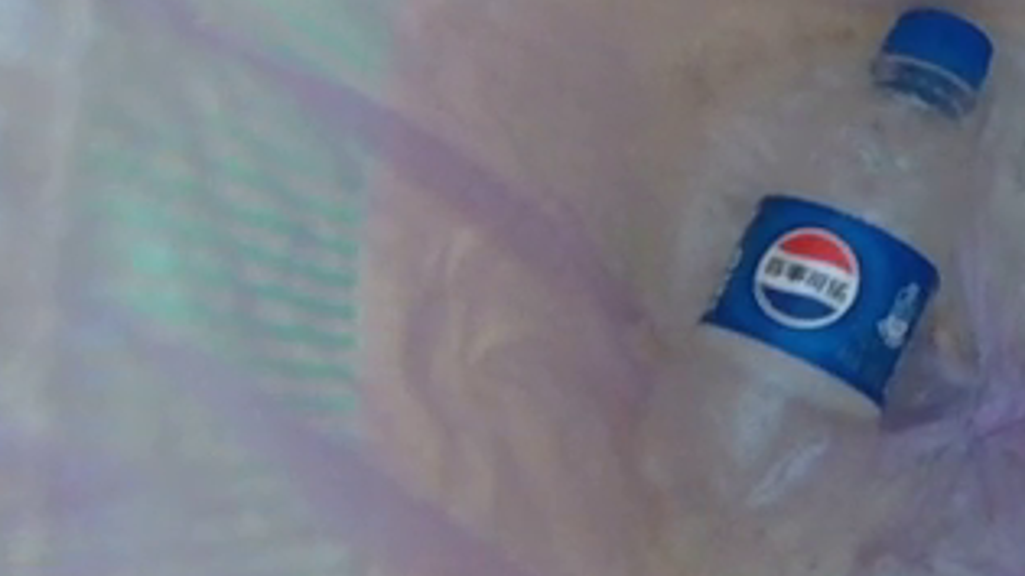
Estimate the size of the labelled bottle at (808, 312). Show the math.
Actual span ≈ 15.4 cm
Endpoints: (716, 497), (956, 17)
Span in pixels = √((956 − 716)² + (497 − 17)²) = 537 px
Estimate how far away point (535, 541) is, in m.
0.283
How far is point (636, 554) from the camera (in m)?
0.353
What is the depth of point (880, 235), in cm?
33.7
